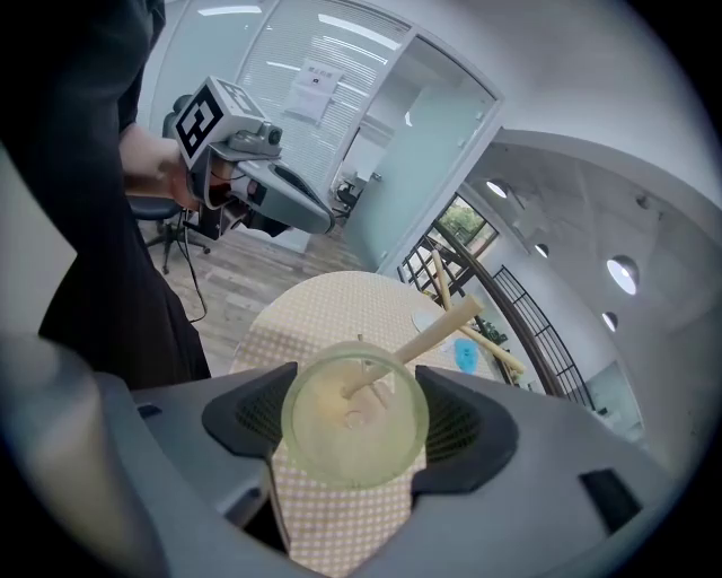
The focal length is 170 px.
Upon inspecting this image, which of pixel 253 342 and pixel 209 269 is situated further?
pixel 209 269

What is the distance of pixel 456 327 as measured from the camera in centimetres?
14.6

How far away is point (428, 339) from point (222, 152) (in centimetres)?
26.3

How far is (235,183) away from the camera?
126 mm

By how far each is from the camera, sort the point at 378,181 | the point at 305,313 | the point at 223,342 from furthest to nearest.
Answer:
the point at 378,181
the point at 223,342
the point at 305,313

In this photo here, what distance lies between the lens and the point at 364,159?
3662 millimetres

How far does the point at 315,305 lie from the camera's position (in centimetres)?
48.1

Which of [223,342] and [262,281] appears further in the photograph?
[262,281]

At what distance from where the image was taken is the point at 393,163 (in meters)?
1.711

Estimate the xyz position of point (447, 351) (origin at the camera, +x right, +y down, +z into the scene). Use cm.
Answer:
(34.7, 25.8, 58.8)

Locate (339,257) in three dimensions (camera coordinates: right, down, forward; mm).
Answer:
(-228, -339, 2121)

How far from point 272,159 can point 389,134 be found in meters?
4.658

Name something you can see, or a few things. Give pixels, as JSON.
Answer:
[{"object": "cup", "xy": [354, 435]}]

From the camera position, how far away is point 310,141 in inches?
44.33

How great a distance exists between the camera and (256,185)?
127mm

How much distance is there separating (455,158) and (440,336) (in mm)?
1783

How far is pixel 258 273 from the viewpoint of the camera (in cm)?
137.5

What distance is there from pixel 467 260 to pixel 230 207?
1.424 metres
